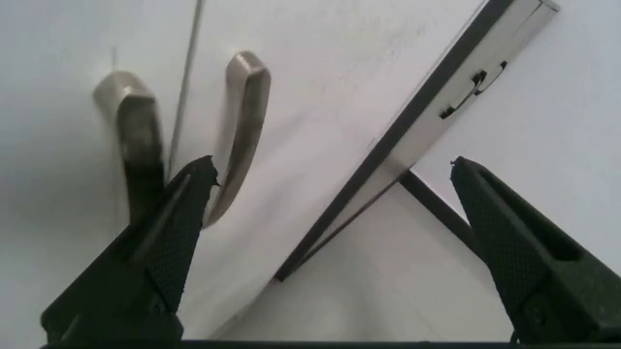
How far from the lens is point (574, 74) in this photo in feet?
2.703

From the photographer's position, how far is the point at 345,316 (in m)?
0.825

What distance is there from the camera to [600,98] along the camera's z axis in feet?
2.661

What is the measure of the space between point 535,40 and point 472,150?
13.89 inches

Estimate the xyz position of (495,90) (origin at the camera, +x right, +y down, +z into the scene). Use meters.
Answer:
(0.560, -0.267, 0.943)

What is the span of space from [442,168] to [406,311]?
513mm

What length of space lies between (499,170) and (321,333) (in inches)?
29.54

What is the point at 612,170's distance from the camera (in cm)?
84.2

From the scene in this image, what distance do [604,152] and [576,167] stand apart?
69 millimetres

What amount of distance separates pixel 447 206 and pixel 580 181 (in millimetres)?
390

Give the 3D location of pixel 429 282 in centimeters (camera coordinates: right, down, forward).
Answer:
(39.0, 33.3, 102.2)

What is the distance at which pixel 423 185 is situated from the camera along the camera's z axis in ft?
3.920

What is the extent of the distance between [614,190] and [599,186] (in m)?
0.032

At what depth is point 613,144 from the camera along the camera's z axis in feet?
2.699

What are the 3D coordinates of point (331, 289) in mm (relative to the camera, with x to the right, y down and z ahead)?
(61, 299, 862)

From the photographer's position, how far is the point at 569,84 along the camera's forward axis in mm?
838

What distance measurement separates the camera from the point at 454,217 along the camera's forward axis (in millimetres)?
1165

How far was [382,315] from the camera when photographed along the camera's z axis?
2.866 ft
